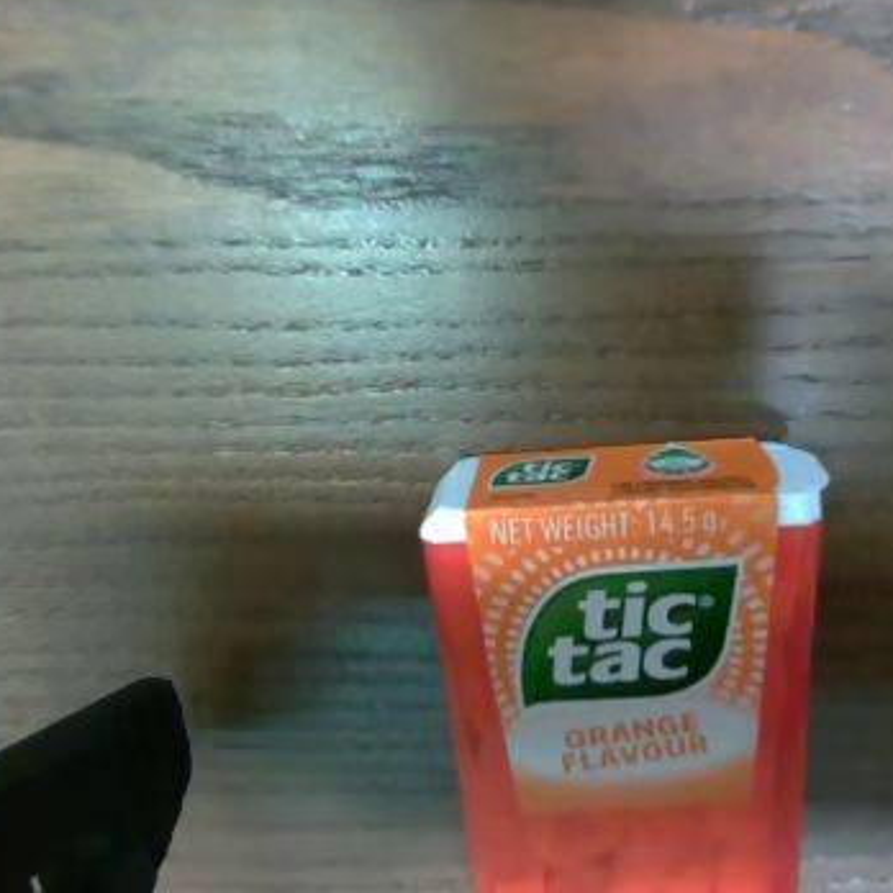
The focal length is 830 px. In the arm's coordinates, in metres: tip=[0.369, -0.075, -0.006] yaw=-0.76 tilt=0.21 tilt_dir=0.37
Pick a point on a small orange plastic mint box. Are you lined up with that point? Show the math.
Small orange plastic mint box: at (622, 663)
Going straight down, the gripper lands at: (566, 740)
Error right in the image ~ 0.005 m
Error up in the image ~ 0.017 m
Image right, in the arm's axes = (cos(yaw), sin(yaw)) = (cos(-0.76), sin(-0.76)) = (0.725, -0.689)
Image up, in the arm's axes = (-sin(yaw), cos(yaw)) = (0.689, 0.725)
Move = error right * image right + error up * image up = 0.005 * (0.725, -0.689) + 0.017 * (0.689, 0.725) = (0.015, 0.009) m
Goal = tip + move = (0.369, -0.075) + (0.015, 0.009) = (0.384, -0.066) m
Distance to move = sqrt(0.015**2 + 0.009**2) = 0.017 m
Lined up (within 0.02 m)? 0.017 < 0.02, so yes
